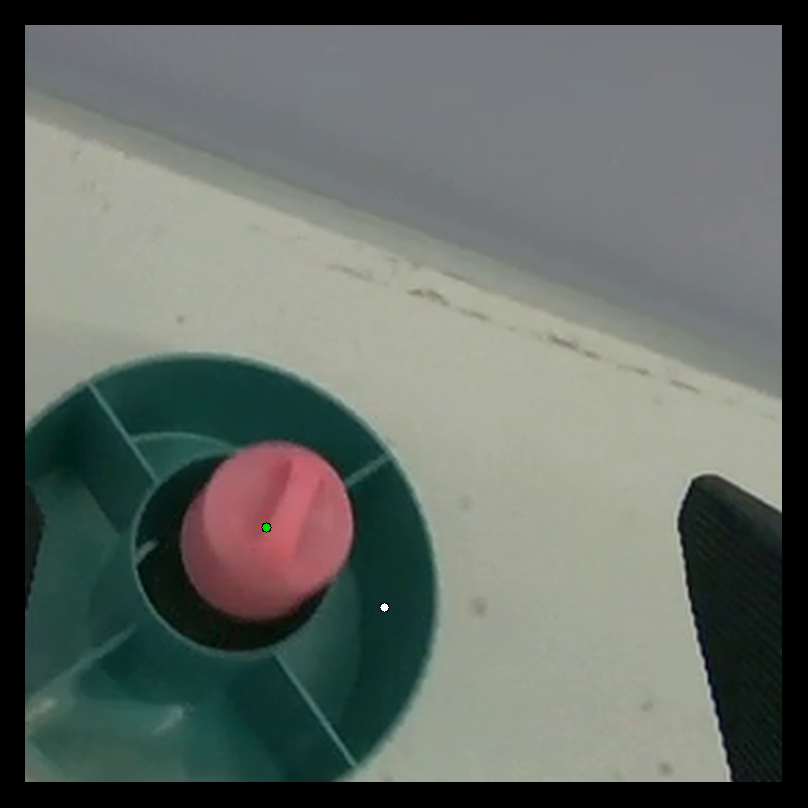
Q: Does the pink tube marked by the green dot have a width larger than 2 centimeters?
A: Yes
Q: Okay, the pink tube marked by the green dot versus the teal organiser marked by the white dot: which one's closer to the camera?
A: It's the pink tube.
